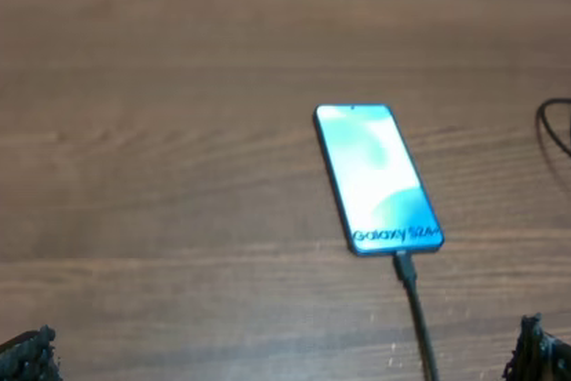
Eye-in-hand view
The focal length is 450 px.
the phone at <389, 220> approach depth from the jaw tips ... 238 mm.
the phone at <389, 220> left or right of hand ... Right.
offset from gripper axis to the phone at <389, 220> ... Right 94 mm; down 98 mm.
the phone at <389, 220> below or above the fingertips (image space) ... Above.
